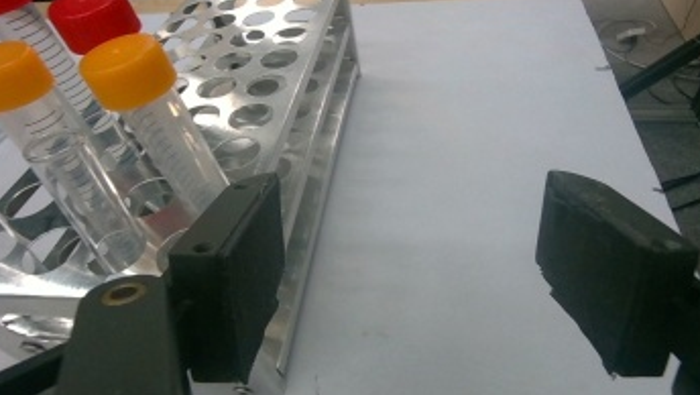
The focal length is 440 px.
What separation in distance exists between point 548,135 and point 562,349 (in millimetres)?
141

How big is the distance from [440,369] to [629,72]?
5.319 feet

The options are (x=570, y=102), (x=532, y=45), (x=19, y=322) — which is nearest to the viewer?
(x=19, y=322)

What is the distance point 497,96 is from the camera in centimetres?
30.0

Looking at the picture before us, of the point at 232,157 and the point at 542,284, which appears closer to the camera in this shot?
the point at 232,157

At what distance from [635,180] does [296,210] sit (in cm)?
18.2

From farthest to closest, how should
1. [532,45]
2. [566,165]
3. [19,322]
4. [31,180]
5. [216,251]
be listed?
[532,45] > [566,165] > [31,180] > [19,322] > [216,251]

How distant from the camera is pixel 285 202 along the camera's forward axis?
189 mm

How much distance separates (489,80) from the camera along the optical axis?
0.315 meters

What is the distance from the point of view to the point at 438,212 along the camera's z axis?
0.234 m

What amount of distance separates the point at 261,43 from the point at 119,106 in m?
0.126

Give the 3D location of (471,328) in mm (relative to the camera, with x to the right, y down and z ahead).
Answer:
(52, 56, 185)

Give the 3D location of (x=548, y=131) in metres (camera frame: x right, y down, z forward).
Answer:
(0.124, -0.041, 0.268)

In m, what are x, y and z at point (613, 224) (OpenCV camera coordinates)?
(0.046, 0.005, 0.074)

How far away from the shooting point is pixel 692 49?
3.676ft

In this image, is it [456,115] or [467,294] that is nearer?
[467,294]

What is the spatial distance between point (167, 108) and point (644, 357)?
12.5cm

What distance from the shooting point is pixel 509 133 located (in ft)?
0.889

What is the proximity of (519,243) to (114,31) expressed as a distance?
184mm

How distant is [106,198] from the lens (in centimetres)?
15.2

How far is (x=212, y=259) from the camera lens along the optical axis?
0.234 ft

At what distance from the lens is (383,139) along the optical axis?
28.4 cm
